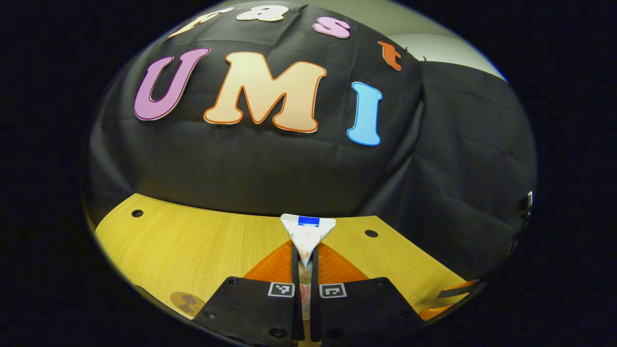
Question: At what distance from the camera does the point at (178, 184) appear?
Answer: Roughly 38.0 centimeters.

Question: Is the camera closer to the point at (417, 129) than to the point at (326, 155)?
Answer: No.

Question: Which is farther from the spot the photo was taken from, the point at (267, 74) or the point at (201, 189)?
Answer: The point at (201, 189).

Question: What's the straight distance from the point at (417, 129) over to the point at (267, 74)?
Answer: Roughly 72.5 centimeters.

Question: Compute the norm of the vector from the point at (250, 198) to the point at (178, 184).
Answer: Roughly 27.2 centimeters.

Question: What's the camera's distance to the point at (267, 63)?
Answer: Roughly 34.3 centimeters.

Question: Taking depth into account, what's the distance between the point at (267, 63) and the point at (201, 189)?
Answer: Roughly 50.4 centimeters.

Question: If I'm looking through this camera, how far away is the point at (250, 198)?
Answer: Roughly 48.4 centimeters.

